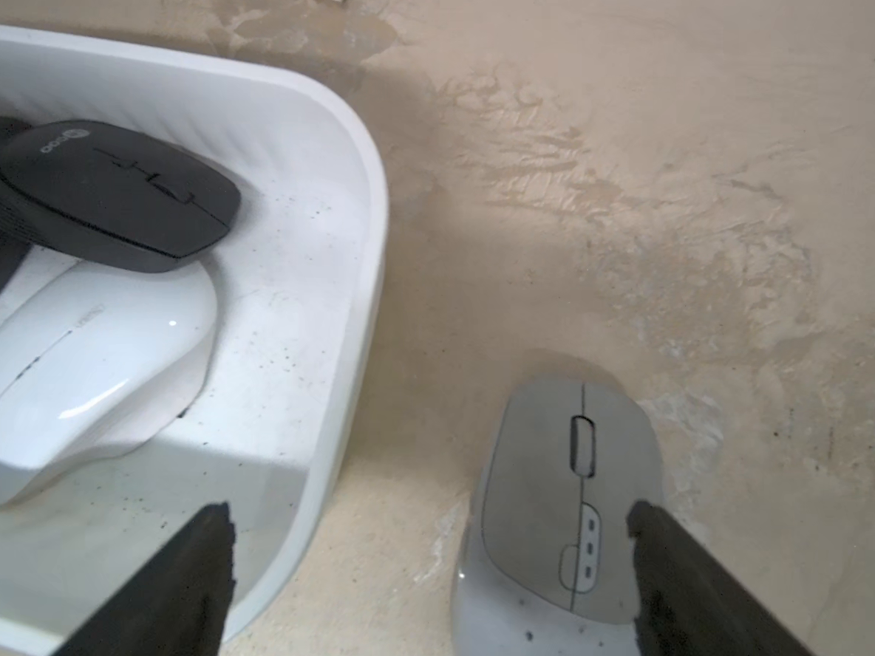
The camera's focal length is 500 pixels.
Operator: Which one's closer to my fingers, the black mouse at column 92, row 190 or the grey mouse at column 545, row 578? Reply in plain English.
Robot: the grey mouse
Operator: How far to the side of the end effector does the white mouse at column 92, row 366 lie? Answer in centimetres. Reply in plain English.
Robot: That's 12.7 centimetres to the left.
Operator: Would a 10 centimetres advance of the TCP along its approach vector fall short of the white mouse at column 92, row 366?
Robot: No
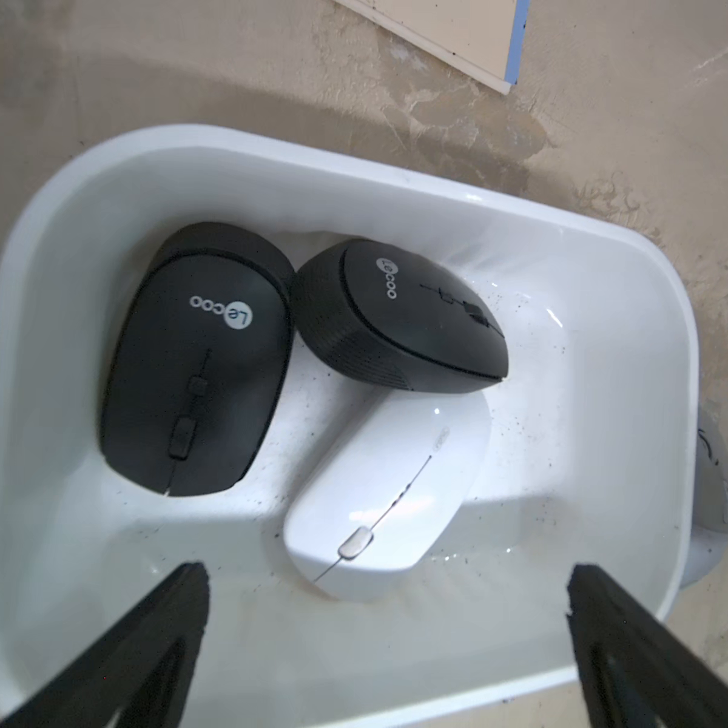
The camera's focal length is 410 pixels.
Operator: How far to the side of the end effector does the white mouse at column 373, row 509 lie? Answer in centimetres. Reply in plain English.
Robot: That's 0.8 centimetres to the left.
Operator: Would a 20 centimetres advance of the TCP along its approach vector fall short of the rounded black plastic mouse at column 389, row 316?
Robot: No
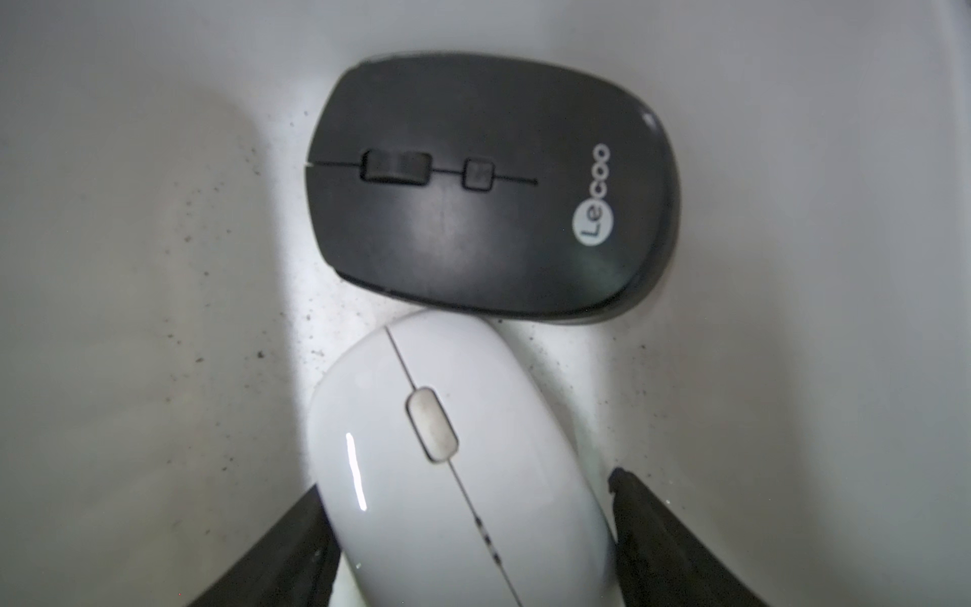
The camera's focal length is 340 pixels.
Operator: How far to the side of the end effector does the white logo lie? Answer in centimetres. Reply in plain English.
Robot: That's 2.5 centimetres to the right.
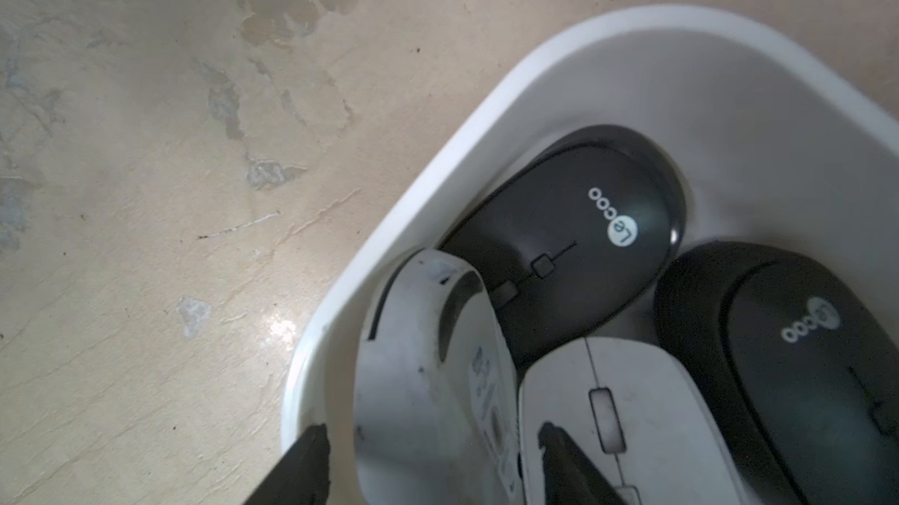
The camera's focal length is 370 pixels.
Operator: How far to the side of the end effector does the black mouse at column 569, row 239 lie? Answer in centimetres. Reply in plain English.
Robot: That's 4.5 centimetres to the right.
